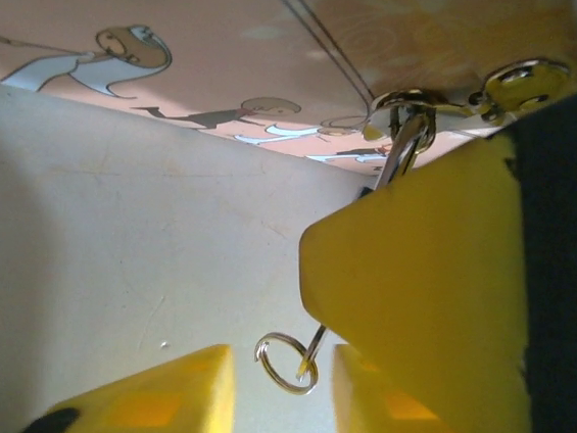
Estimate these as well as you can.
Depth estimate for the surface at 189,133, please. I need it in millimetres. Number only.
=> 107
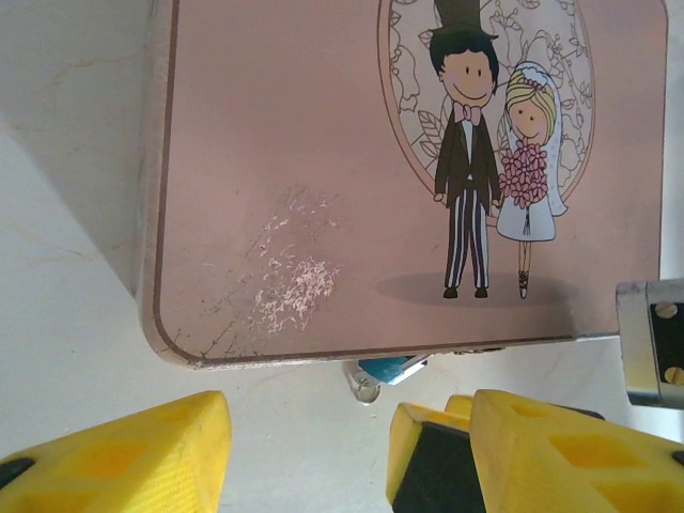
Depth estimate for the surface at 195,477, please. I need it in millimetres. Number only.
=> 74
